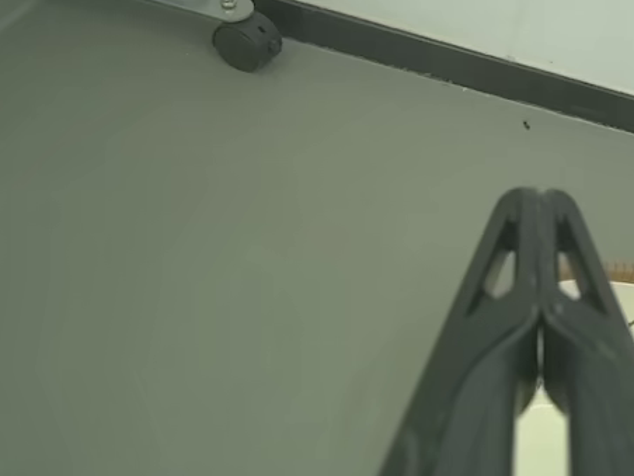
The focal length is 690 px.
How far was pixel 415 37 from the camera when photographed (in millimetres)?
709

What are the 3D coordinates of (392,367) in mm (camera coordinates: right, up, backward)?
(59, -100, -543)

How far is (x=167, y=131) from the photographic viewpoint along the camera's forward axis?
68.4 centimetres

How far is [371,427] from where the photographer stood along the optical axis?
1.692 ft

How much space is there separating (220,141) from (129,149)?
7.6 centimetres

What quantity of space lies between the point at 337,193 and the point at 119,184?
0.18m

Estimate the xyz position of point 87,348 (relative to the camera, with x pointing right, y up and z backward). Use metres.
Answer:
(-0.157, -0.078, -0.561)

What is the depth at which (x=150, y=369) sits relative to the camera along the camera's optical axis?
0.55m

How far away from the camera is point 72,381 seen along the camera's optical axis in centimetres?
54.6

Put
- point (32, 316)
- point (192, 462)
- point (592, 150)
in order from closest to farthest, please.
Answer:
point (192, 462), point (32, 316), point (592, 150)

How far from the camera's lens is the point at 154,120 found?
0.69 meters

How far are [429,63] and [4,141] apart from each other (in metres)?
0.39

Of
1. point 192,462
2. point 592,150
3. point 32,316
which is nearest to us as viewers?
point 192,462

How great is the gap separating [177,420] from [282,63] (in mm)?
382

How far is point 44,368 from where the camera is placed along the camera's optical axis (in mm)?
552

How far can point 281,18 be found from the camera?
2.463 ft

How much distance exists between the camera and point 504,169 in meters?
0.66

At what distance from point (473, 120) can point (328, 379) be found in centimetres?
31.8

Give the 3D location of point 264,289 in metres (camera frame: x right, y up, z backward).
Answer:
(-0.038, -0.041, -0.585)

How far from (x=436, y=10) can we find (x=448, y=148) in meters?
0.14

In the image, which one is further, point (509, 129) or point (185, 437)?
point (509, 129)

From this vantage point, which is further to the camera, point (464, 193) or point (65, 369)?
point (464, 193)

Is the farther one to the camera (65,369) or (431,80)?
(431,80)
